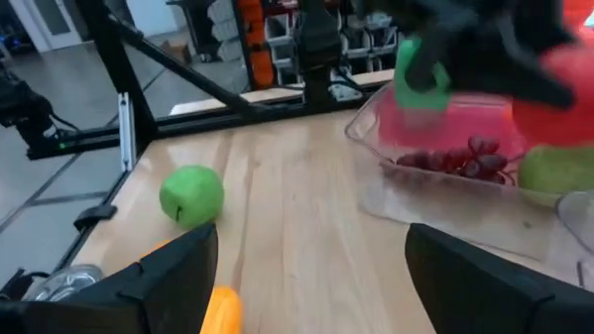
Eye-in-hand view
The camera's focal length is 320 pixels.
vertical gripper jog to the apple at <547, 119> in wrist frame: up by 1.4 cm
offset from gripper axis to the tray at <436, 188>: right by 18.7 cm, down by 9.7 cm
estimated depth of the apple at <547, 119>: 23.7 cm
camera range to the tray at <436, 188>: 40.0 cm
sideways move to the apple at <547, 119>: right by 19.2 cm
